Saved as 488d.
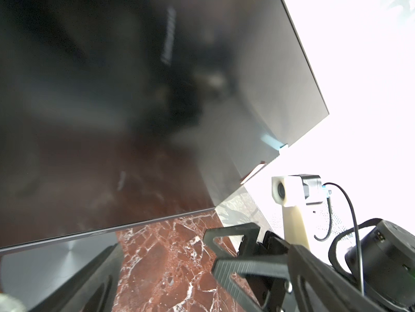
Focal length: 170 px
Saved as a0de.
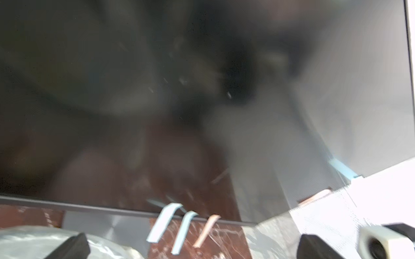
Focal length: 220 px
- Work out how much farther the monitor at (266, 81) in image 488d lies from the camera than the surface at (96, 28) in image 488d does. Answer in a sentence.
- Depth-wise, the monitor at (266, 81) in image 488d exceeds the surface at (96, 28) in image 488d by 96 millimeters.
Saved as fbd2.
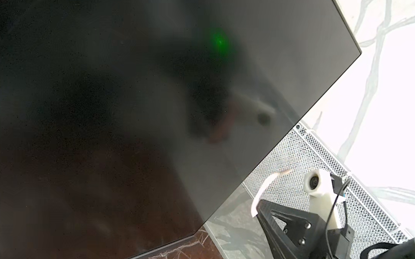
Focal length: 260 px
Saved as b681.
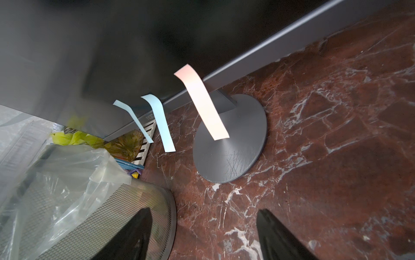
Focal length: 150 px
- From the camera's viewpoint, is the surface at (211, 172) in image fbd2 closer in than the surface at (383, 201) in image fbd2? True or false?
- True
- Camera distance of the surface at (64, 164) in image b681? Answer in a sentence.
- The z-distance from the camera to the surface at (64, 164) in image b681 is 219 millimeters.
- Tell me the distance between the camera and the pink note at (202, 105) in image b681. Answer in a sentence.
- The pink note at (202, 105) in image b681 lies at roughly 140 millimeters from the camera.
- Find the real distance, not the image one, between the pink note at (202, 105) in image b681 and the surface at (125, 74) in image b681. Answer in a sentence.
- The distance from the pink note at (202, 105) in image b681 to the surface at (125, 74) in image b681 is 82 millimeters.
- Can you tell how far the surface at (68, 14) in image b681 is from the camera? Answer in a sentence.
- Seen from the camera, the surface at (68, 14) in image b681 lies at a depth of 99 millimeters.
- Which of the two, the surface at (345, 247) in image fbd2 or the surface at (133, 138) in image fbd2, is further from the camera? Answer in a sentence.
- Between the surface at (345, 247) in image fbd2 and the surface at (133, 138) in image fbd2, the one lying at greater depth is the surface at (345, 247) in image fbd2.
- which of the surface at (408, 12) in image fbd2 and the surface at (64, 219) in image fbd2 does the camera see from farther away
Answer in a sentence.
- Of the surface at (408, 12) in image fbd2 and the surface at (64, 219) in image fbd2, the camera is farther from the surface at (408, 12) in image fbd2.
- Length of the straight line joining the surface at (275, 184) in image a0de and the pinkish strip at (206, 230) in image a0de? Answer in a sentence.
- A string stretched from the surface at (275, 184) in image a0de to the pinkish strip at (206, 230) in image a0de would measure 166 millimeters.
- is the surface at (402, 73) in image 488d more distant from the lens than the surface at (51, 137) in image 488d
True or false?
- True
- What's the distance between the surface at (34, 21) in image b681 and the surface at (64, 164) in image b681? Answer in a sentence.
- In the real scene, the surface at (34, 21) in image b681 and the surface at (64, 164) in image b681 are separated by 185 millimeters, point to point.
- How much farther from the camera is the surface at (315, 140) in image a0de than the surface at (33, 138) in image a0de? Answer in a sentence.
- Behind the surface at (33, 138) in image a0de, at a greater camera distance, sits the surface at (315, 140) in image a0de, by 121 millimeters.
